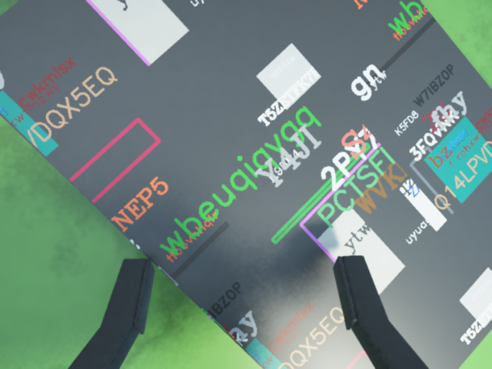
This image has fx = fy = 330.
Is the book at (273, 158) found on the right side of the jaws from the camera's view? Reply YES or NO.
YES.
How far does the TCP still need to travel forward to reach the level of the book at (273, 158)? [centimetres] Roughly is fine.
4 cm.
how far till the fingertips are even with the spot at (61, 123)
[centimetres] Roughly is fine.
4 cm.
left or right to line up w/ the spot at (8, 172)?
Left.
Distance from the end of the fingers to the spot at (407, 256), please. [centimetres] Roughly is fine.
7 cm.
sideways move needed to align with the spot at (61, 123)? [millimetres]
69 mm left.
